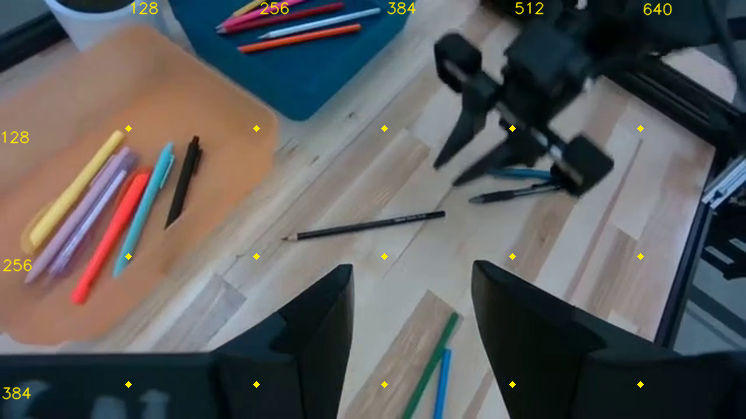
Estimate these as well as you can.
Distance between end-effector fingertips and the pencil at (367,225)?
28.9 centimetres
